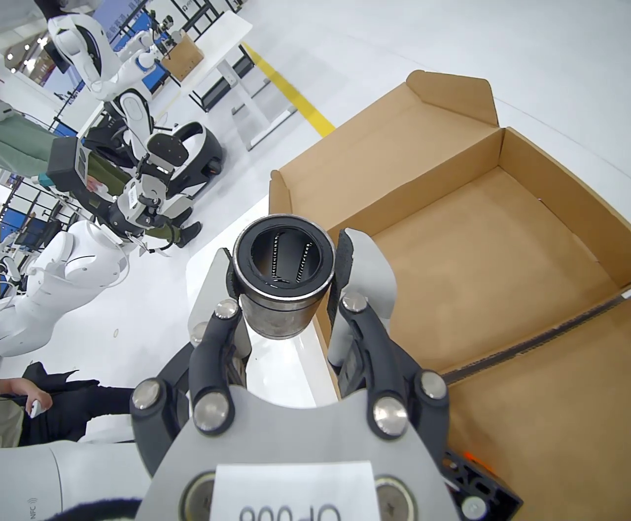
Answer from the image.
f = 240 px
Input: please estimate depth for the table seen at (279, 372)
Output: Around 36.8 centimetres.
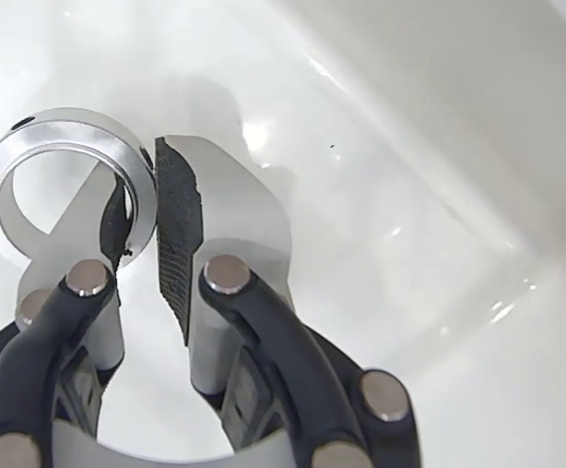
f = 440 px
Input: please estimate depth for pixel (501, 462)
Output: Around 21.2 centimetres.
